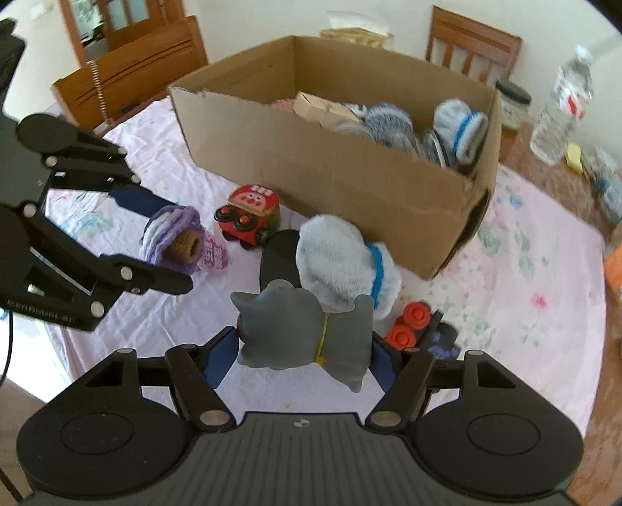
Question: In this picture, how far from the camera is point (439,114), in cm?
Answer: 26.6 centimeters.

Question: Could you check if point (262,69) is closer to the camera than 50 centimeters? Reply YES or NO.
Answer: YES.

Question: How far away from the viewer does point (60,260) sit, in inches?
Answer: 3.8 inches.

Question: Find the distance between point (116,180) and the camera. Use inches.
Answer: 5.8 inches.

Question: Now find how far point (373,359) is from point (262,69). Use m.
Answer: 0.357 meters.

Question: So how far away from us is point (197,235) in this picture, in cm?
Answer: 16.6 centimeters.

